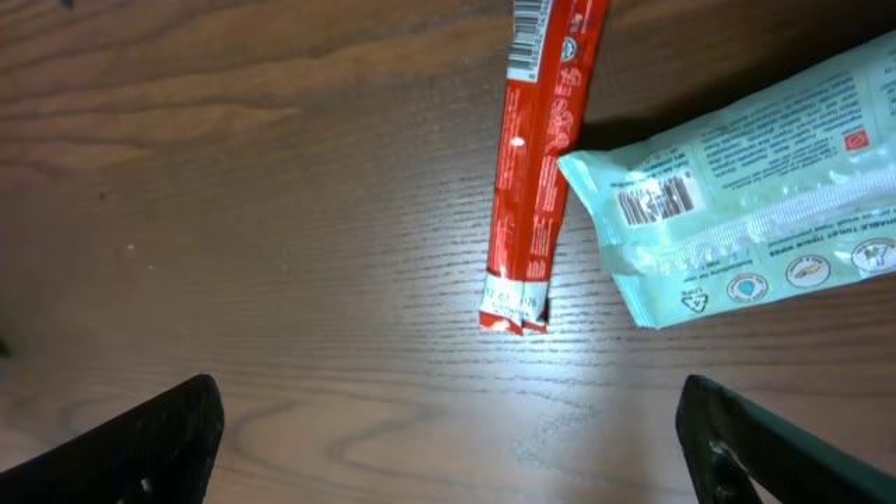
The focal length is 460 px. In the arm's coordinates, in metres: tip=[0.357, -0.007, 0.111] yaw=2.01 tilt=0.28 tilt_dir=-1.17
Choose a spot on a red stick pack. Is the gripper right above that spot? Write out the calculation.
Red stick pack: pixel (557, 25)
Going straight down, the gripper lands at: (518, 230)
Gap right in the image ≈ 0.009 m
Gap up in the image ≈ 0.078 m
Image right, in the arm's axes = (cos(yaw), sin(yaw)) = (cos(2.01), sin(2.01)) = (-0.425, 0.905)
Image up, in the arm's axes = (-sin(yaw), cos(yaw)) = (-0.905, -0.425)
Move = gap right × image right + gap up × image up = 0.009 × (-0.425, 0.905) + 0.078 × (-0.905, -0.425) = (-0.074, -0.025) m
New position = tip + move = (0.357, -0.007) + (-0.074, -0.025) = (0.283, -0.032) m
Distance to move = √((-0.074)² + (-0.025)²) = 0.078 m
Lined up (within 0.02 m)? 0.078 ≥ 0.02, so no
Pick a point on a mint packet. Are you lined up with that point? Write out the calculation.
Mint packet: pixel (738, 205)
Going straight down, the gripper lands at: (518, 230)
Gap right in the image ≈ 0.075 m
Gap up in the image ≈ 0.022 m
Image right, in the arm's axes = (cos(yaw), sin(yaw)) = (cos(2.01), sin(2.01)) = (-0.425, 0.905)
Image up, in the arm's axes = (-sin(yaw), cos(yaw)) = (-0.905, -0.425)
Move = gap right × image right + gap up × image up = 0.075 × (-0.425, 0.905) + 0.022 × (-0.905, -0.425) = (-0.052, 0.059) m
New position = tip + move = (0.357, -0.007) + (-0.052, 0.059) = (0.305, 0.052) m
Distance to move = √((-0.052)² + 0.059²) = 0.079 m
Lined up (within 0.02 m)? 0.079 ≥ 0.02, so no
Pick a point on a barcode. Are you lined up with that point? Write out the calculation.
Barcode: pixel (658, 200)
Going straight down, the gripper lands at: (518, 230)
Gap right in the image ≈ 0.050 m
Gap up in the image ≈ 0.022 m
Image right, in the arm's axes = (cos(yaw), sin(yaw)) = (cos(2.01), sin(2.01)) = (-0.425, 0.905)
Image up, in the arm's axes = (-sin(yaw), cos(yaw)) = (-0.905, -0.425)
Move = gap right × image right + gap up × image up = 0.050 × (-0.425, 0.905) + 0.022 × (-0.905, -0.425) = (-0.041, 0.036) m
New position = tip + move = (0.357, -0.007) + (-0.041, 0.036) = (0.316, 0.029) m
Distance to move = √((-0.041)² + 0.036²) = 0.055 m
Lined up (within 0.02 m)? 0.055 ≥ 0.02, so no
